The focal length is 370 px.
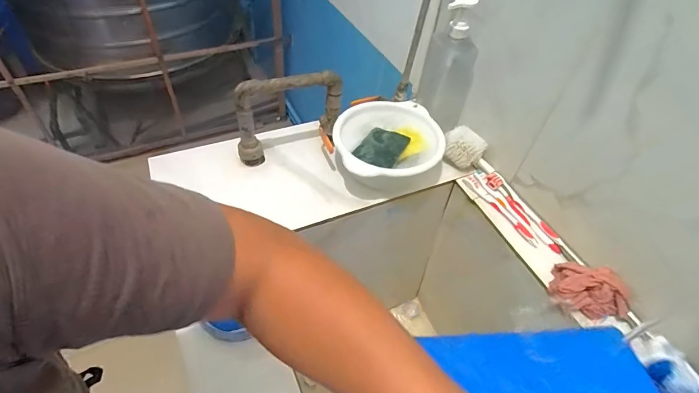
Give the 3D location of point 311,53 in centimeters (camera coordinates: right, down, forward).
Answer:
(-16.6, -62.8, 164.4)

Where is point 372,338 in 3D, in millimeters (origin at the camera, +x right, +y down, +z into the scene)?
(17, 105, 277)

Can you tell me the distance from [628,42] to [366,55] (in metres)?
1.134

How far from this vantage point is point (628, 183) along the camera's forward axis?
0.522m

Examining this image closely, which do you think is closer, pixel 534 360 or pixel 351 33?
pixel 534 360

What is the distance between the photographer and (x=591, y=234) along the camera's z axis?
1.920ft

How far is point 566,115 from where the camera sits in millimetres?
572

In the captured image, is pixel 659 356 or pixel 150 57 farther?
pixel 150 57

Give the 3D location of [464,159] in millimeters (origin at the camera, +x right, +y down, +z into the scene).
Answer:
(221, -72, 722)

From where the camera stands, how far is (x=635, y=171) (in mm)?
509

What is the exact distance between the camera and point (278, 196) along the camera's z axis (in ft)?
2.258

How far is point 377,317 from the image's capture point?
28.1cm

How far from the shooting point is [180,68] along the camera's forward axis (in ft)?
5.418

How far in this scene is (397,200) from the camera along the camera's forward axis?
0.701 metres

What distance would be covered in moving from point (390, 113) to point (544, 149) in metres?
0.288

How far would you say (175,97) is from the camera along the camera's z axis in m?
1.796

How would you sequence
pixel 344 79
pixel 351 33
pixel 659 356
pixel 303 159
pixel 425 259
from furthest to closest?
pixel 344 79 > pixel 351 33 > pixel 425 259 > pixel 303 159 > pixel 659 356

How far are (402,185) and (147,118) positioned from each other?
1.598 m

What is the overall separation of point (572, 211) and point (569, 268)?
9.3 cm

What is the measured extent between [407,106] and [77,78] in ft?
4.846

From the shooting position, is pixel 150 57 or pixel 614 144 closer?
pixel 614 144

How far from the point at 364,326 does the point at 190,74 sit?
1746mm

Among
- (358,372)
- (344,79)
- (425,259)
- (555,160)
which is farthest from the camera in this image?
(344,79)
